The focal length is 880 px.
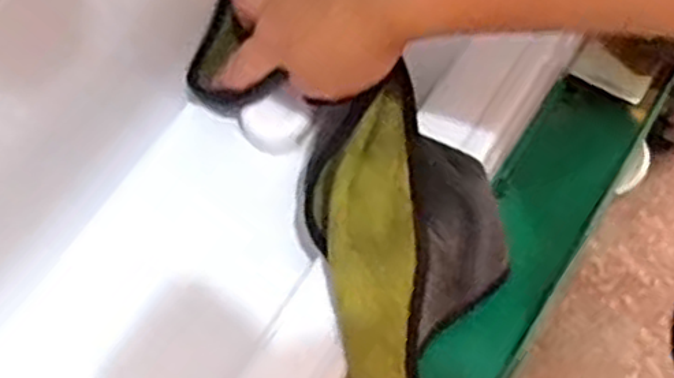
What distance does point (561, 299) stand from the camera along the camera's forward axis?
72.2cm

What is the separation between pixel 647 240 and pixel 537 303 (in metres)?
0.22

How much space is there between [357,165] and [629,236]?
377mm

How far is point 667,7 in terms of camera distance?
32.1cm

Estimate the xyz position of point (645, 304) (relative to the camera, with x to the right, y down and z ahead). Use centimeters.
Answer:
(25.8, 9.7, 71.8)

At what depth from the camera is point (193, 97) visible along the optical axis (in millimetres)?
513

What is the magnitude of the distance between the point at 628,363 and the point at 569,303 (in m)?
0.07

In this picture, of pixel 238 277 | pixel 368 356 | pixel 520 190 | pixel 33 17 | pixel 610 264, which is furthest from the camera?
pixel 610 264

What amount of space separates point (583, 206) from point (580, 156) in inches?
1.33

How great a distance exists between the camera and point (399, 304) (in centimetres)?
44.0

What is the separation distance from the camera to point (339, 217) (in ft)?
1.49

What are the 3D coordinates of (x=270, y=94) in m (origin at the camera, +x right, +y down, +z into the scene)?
(-0.038, -0.054, 0.508)

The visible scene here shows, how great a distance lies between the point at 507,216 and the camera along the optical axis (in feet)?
1.82

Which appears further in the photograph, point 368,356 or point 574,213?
point 574,213

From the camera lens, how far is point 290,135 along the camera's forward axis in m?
0.51

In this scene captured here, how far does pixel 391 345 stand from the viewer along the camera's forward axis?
44.0 cm

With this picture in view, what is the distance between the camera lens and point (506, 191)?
1.803ft

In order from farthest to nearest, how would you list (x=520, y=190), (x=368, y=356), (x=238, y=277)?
(x=520, y=190), (x=238, y=277), (x=368, y=356)

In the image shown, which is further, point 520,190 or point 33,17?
point 520,190

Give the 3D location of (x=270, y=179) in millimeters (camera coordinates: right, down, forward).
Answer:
(-38, -5, 505)

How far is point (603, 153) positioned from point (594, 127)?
0.74 inches

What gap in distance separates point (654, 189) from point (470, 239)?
35.3cm
